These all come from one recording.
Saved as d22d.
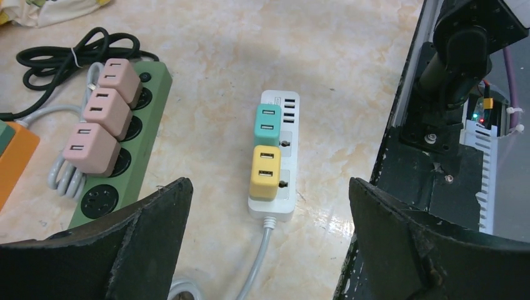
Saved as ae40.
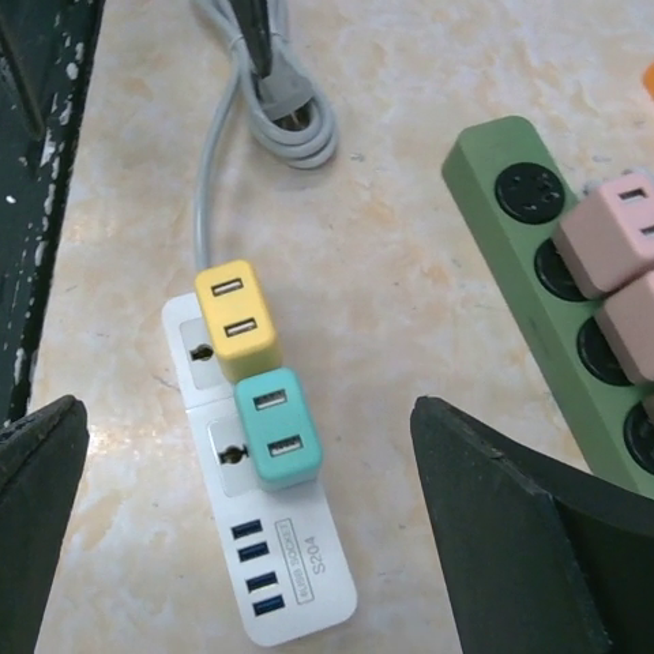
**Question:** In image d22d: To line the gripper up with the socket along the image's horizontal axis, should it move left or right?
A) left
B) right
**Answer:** A) left

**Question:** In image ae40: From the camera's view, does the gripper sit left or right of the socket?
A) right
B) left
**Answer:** B) left

